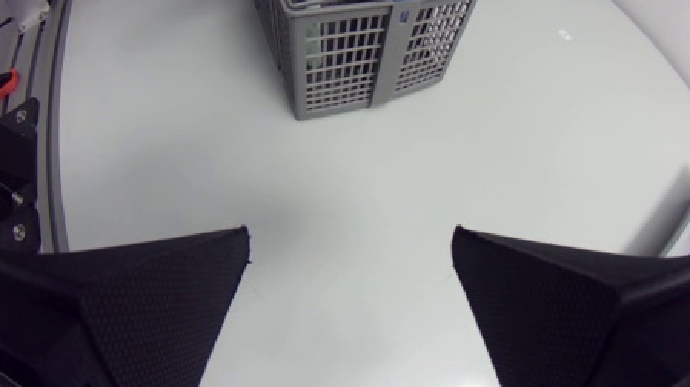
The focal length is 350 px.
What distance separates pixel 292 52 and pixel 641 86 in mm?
490

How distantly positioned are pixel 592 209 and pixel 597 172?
0.04m

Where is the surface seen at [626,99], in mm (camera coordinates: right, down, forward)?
(372, -110, 338)

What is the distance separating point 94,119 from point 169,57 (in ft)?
0.33

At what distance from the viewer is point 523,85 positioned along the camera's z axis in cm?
32.5

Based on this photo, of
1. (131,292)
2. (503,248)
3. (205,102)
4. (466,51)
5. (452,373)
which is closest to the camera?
(131,292)

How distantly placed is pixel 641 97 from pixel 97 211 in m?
0.65

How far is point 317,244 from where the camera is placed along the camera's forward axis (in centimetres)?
24.9

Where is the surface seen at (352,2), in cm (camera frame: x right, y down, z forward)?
(0.4, -11.8, 19.3)

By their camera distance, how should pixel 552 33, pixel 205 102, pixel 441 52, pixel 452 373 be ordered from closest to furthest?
1. pixel 452 373
2. pixel 441 52
3. pixel 205 102
4. pixel 552 33

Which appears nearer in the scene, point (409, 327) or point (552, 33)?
point (409, 327)

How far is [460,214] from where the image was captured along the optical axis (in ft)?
0.87

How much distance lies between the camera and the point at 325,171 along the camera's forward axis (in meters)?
0.27

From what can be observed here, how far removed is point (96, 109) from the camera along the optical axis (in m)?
0.28

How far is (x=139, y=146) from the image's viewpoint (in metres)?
0.27

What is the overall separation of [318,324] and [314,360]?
0.03 metres

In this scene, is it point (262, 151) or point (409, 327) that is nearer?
point (409, 327)

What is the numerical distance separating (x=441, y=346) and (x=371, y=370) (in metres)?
0.05

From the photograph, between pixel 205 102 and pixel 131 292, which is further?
pixel 205 102

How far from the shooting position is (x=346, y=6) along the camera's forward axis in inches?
7.13

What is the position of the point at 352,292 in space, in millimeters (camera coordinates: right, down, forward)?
(5, 69, 237)

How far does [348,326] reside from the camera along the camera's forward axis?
0.23m

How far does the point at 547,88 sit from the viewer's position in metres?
0.33
